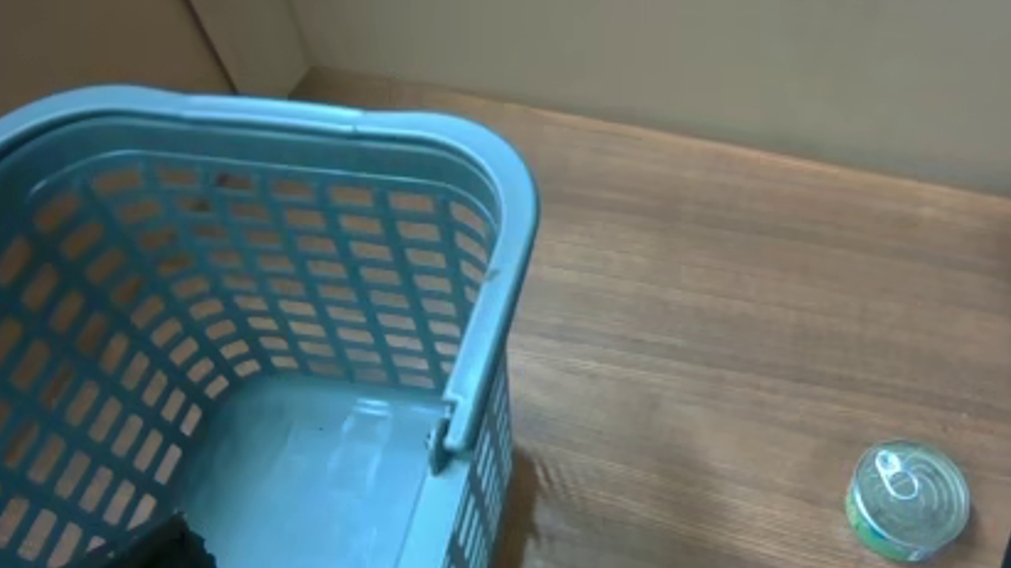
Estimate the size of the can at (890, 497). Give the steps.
Physical size: about 7.6 cm
Edge pixels: (850, 487), (966, 516)
Apparent size = sqrt((966 - 850)^2 + (516 - 487)^2) = 120 px
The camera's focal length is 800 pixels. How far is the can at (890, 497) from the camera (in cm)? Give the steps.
Distance = focal length * physical size / apparent size = 800 * 7.6 / 120 = 50.7 cm
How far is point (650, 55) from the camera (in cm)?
74.5
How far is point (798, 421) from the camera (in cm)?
60.3
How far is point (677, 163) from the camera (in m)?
0.769
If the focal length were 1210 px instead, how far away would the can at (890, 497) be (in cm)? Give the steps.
Distance = focal length * physical size / apparent size = 1210 * 7.6 / 120 = 76.6 cm
